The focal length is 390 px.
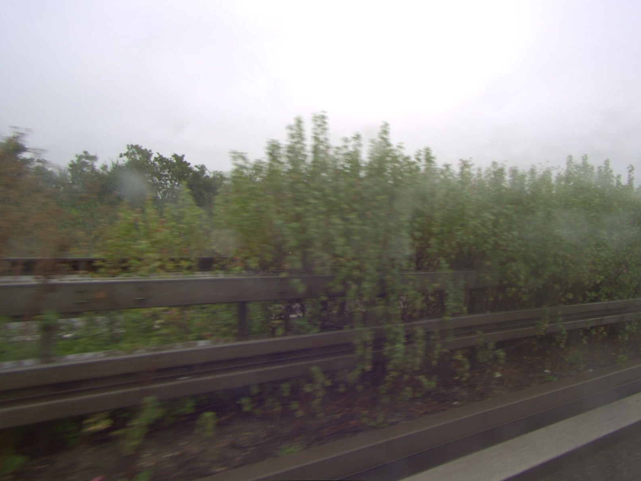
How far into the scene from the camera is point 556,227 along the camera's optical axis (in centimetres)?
425

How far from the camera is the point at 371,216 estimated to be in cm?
317

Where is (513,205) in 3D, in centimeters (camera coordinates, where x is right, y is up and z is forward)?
(207, 36, 423)

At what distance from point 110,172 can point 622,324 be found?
2784 centimetres

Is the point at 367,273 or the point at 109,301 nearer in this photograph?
the point at 109,301

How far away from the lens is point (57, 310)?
228 cm

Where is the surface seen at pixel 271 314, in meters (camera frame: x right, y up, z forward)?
(-0.39, -0.58, 3.20)

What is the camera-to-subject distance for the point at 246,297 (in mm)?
2930

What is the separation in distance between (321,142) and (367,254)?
97cm

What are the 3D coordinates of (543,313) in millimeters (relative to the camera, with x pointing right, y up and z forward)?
(2379, -744, 4189)

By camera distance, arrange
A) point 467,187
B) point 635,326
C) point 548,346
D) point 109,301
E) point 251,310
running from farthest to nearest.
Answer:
point 635,326 > point 548,346 > point 467,187 > point 251,310 > point 109,301

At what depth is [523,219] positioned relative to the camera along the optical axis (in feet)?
14.4

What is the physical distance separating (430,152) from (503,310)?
6.07 feet

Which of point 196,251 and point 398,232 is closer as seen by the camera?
point 398,232

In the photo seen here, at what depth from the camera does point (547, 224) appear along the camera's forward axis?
167 inches

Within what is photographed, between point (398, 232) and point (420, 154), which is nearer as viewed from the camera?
point (398, 232)

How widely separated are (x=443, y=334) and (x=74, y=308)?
3039 millimetres

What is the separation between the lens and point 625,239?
5.21 metres

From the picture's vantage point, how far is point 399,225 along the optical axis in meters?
3.20

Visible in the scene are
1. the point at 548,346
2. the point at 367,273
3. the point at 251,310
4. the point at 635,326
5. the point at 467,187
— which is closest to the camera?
the point at 367,273

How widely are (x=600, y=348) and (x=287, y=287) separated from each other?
4.38 meters

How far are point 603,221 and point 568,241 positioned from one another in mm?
614

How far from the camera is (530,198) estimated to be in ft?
13.8
